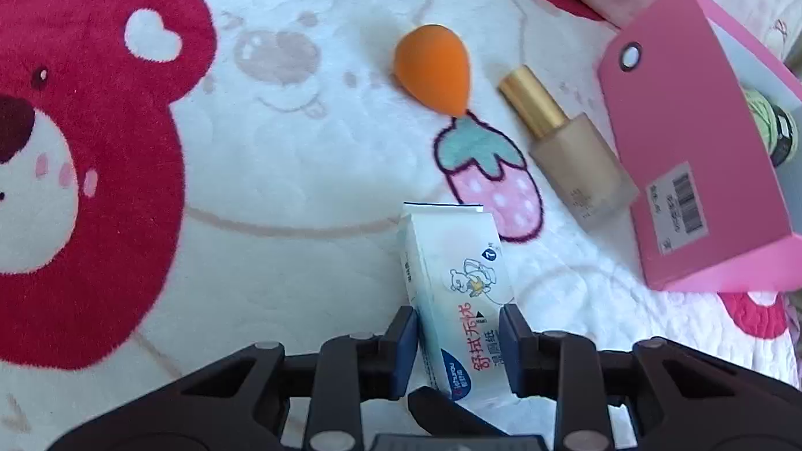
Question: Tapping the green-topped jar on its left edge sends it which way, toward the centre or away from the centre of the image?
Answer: away from the centre

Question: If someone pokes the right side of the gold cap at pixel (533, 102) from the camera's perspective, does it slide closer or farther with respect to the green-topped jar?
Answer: farther

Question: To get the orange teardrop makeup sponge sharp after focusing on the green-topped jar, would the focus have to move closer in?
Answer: yes

